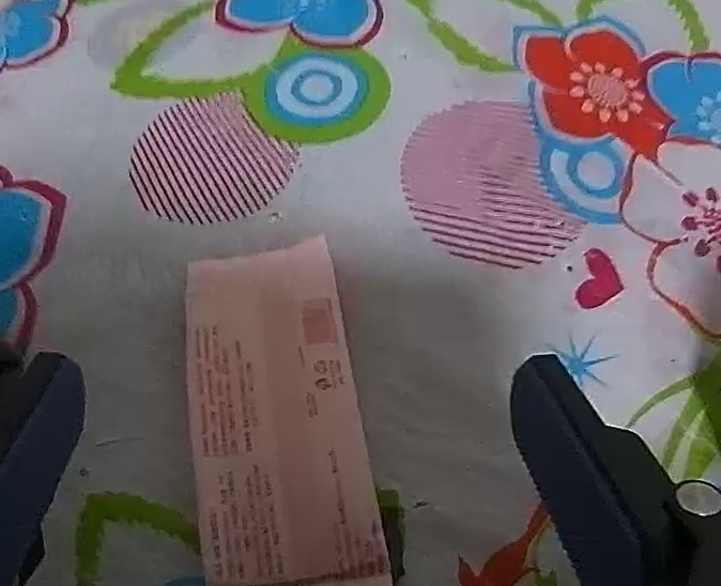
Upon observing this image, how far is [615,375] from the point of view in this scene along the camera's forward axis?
0.537ft

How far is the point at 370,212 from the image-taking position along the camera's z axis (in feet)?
0.623

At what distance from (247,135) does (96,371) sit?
90 mm

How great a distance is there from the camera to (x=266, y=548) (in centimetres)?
13.7

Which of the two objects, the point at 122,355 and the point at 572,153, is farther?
the point at 572,153

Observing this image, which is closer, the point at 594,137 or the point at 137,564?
the point at 137,564

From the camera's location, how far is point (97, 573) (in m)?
0.137

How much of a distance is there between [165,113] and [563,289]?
140mm

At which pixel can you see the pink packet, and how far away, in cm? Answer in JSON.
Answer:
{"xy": [281, 431], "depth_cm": 14.8}

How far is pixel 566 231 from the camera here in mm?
186

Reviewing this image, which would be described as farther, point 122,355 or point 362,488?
point 122,355

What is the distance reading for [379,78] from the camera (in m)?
0.218

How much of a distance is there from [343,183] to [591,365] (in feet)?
0.293

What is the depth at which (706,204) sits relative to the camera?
0.624 ft

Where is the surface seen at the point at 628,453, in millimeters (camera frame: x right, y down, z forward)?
(39, 24, 89)

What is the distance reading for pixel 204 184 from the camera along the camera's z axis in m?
0.195

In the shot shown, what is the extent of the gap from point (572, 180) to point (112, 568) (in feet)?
0.552

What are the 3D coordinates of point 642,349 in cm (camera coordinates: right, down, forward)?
(7.6, 1.7, 16.7)
